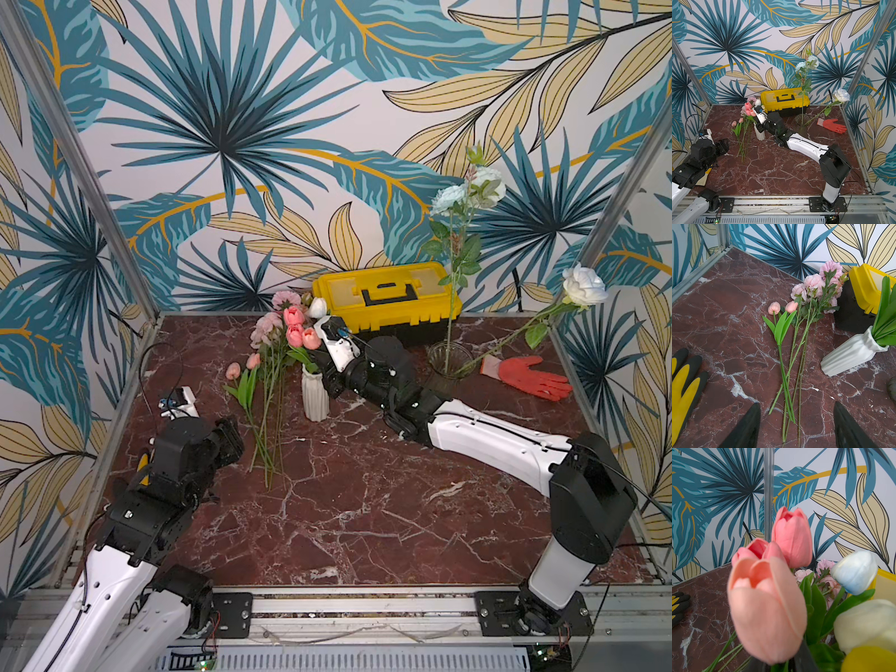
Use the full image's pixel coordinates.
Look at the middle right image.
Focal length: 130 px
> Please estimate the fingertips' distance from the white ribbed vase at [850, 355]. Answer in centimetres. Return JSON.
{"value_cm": 22.8}
